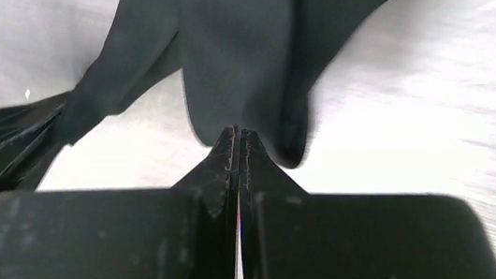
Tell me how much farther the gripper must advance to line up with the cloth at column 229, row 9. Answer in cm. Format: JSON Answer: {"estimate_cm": 5.1}
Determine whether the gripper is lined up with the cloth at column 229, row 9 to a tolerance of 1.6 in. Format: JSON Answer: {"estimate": true}
